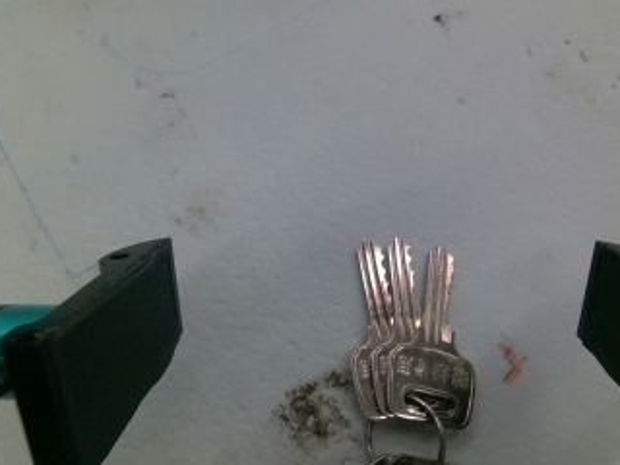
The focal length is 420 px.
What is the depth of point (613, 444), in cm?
11.0
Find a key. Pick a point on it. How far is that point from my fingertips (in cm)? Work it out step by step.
Where the fingertips would meet: pixel (373, 260), depth ≈ 11.4 cm
Key: pixel (433, 372), depth ≈ 11.3 cm
Forward = object depth - fingertip depth = 11.3 - 11.4 = -0.1 cm
Right of the fingertips ≈ 1.6 cm
Down from the fingertips ≈ 3.0 cm
Distance = √(forward² + right² + down²) = √((-0.1)² + 1.6² + 3.0²) = 3.4 cm
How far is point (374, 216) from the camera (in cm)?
13.9
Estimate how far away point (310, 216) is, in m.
0.140
